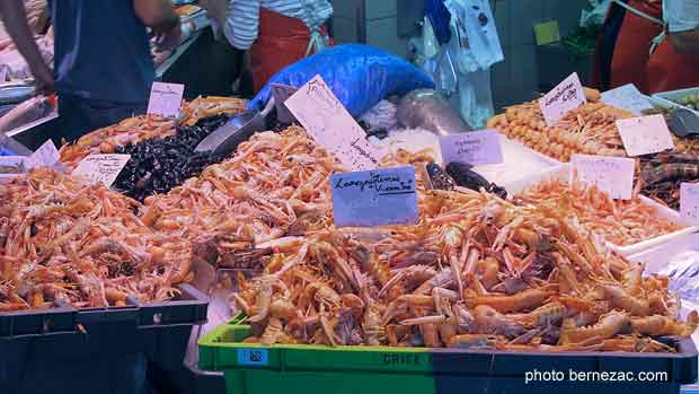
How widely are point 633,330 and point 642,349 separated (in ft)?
0.19

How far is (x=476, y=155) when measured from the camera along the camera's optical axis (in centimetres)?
296

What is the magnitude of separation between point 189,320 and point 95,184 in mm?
984

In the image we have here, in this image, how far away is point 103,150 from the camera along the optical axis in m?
3.48

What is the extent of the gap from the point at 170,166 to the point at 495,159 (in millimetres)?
1205

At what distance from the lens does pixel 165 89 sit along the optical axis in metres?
4.00

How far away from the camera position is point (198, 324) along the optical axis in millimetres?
1985

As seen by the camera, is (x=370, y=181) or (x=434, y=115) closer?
(x=370, y=181)

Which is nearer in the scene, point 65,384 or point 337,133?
point 65,384

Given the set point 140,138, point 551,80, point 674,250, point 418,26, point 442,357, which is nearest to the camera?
point 442,357

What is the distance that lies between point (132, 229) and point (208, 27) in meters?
4.13

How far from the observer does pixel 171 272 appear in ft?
7.07

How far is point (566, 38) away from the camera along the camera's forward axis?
7309 millimetres

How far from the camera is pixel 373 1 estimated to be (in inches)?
273

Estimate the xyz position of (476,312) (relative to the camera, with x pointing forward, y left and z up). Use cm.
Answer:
(165, -25, -23)

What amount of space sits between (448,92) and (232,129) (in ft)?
10.4

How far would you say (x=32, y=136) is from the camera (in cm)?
420

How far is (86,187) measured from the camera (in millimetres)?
2691

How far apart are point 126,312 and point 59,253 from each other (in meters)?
0.41

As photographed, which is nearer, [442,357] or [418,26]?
[442,357]

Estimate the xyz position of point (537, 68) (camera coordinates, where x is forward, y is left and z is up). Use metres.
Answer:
(8.05, -1.82, 1.24)

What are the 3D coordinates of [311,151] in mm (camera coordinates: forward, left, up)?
(2930, 133, 159)

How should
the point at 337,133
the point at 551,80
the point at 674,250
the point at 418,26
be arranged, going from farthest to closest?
1. the point at 551,80
2. the point at 418,26
3. the point at 337,133
4. the point at 674,250
